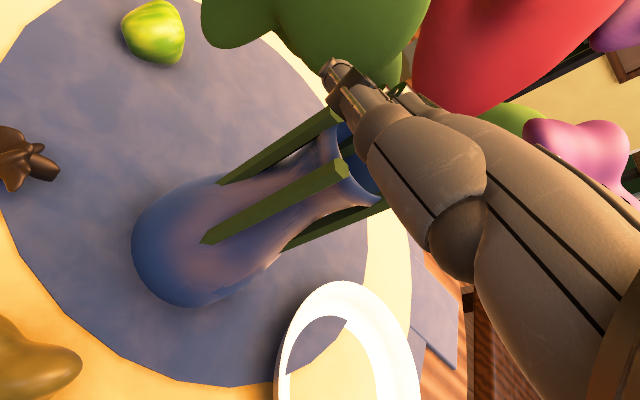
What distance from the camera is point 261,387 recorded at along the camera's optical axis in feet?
1.524

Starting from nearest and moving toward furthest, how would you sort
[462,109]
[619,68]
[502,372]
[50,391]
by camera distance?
[462,109], [50,391], [502,372], [619,68]

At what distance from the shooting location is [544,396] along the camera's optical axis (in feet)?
0.207

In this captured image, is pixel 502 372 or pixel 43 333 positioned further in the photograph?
pixel 502 372

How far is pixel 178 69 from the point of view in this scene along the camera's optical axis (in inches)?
21.27

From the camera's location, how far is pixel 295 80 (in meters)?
0.734

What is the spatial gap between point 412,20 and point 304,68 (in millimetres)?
647

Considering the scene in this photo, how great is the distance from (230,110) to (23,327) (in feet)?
1.203

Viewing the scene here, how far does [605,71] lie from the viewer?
2472mm

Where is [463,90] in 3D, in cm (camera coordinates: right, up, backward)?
(7.3, 5.6, -20.4)

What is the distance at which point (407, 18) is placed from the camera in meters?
0.159

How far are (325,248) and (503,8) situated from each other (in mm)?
486

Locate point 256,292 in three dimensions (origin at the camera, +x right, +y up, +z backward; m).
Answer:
(-0.080, -0.117, -0.503)

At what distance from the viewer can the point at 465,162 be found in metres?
0.083

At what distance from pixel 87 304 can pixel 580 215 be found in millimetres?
403

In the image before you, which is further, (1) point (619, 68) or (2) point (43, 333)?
(1) point (619, 68)

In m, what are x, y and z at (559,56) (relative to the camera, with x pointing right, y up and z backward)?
(0.114, 0.068, -0.190)

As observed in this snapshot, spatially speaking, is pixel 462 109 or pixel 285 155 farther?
pixel 285 155

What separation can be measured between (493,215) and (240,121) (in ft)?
1.811

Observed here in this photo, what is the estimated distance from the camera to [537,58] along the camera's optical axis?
190 millimetres

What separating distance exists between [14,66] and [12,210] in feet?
0.491

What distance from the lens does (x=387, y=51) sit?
168mm

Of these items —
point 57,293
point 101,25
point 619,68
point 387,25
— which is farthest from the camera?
point 619,68
